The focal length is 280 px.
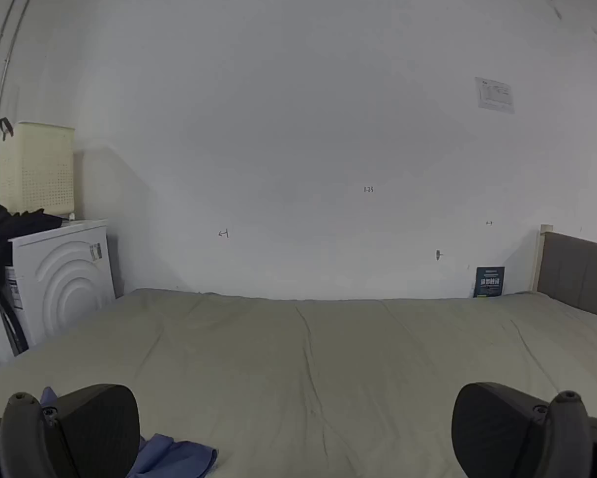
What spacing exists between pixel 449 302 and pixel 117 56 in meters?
2.115

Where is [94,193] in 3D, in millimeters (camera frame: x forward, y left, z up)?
(1269, 1122, 262)

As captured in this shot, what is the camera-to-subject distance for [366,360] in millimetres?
675

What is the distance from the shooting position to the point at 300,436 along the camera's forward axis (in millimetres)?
424

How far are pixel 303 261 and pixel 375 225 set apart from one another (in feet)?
1.159

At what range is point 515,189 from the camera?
43.19 inches

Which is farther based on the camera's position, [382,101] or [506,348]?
[382,101]

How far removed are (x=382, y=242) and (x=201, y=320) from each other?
804 mm

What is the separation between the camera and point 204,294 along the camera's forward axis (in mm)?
1169

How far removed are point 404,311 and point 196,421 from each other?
32.01 inches

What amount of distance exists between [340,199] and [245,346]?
2.369 ft

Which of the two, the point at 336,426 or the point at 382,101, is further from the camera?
the point at 382,101

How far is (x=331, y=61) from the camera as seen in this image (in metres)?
1.094

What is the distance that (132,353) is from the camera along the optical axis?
0.653 metres

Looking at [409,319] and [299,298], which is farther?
[299,298]

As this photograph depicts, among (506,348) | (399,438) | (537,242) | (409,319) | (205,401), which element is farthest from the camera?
(537,242)

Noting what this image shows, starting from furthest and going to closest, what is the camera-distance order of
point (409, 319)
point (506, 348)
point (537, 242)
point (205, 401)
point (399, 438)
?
point (537, 242), point (409, 319), point (506, 348), point (205, 401), point (399, 438)

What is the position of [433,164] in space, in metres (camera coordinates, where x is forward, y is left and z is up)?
(1.125, -0.600, 0.333)

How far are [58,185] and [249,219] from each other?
39.47 inches

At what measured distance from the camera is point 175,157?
120.9 cm

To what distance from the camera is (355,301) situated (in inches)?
43.47

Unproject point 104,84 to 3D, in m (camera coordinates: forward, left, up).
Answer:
(1.177, 1.084, 0.885)

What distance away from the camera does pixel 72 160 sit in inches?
43.97
